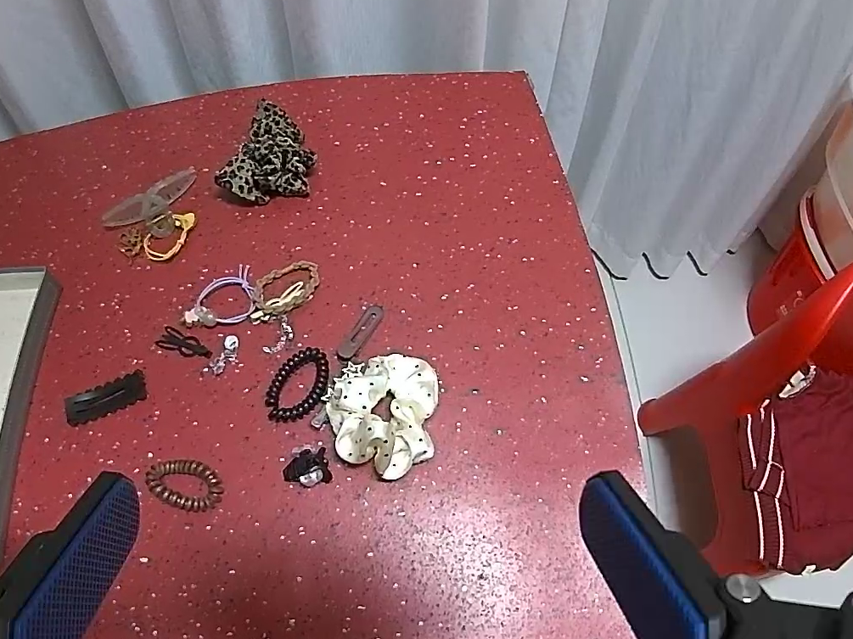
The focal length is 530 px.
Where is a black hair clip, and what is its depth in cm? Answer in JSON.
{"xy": [104, 399], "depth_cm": 39.6}
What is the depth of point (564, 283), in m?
0.43
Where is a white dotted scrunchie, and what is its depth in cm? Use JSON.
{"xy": [396, 440], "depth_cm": 34.5}
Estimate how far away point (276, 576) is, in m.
0.33
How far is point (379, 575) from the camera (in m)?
0.33
